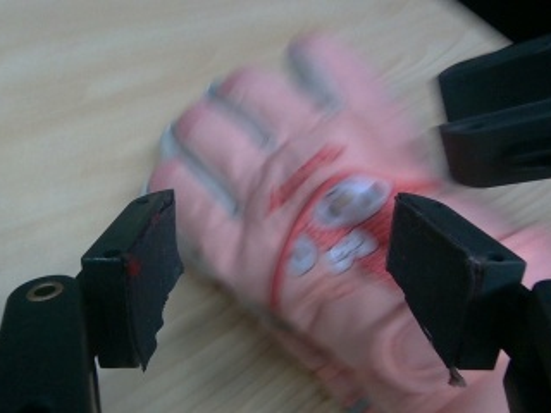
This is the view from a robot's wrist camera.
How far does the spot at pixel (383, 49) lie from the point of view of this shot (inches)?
13.7
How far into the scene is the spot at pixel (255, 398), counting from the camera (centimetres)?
16.7
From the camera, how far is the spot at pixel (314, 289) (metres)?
0.130
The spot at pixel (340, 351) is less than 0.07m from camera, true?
No
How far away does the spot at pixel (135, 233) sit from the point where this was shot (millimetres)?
75
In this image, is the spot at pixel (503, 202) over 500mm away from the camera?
No
